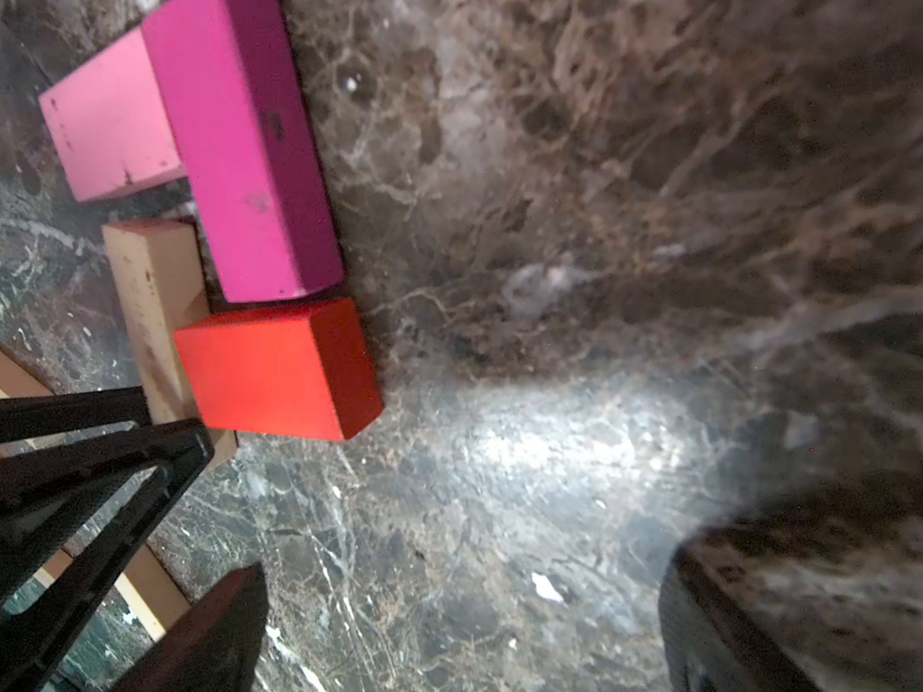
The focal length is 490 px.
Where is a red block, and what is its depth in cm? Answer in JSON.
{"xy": [283, 376], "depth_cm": 11.9}
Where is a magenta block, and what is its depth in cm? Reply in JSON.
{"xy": [214, 33], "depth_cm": 9.6}
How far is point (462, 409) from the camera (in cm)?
11.2
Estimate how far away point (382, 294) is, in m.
0.114
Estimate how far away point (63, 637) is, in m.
0.129
